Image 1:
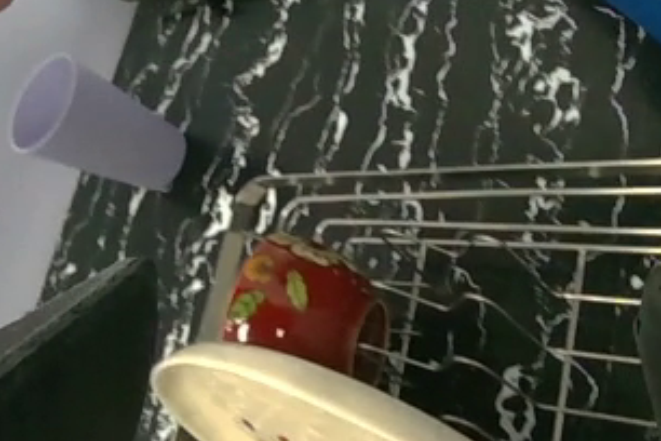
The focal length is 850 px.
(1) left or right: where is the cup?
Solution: Left
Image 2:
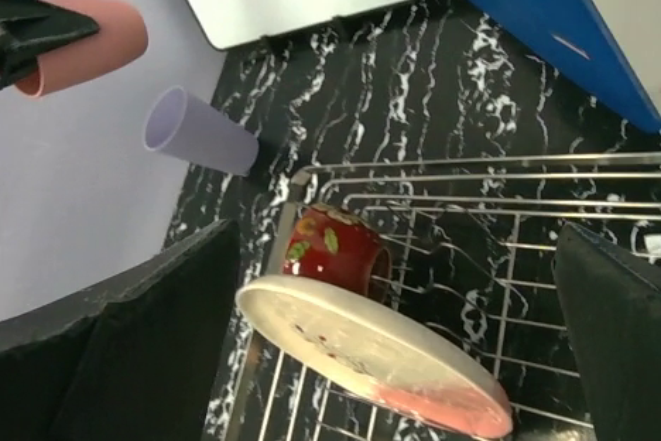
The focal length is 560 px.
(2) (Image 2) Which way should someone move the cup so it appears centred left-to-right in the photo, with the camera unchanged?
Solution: Right
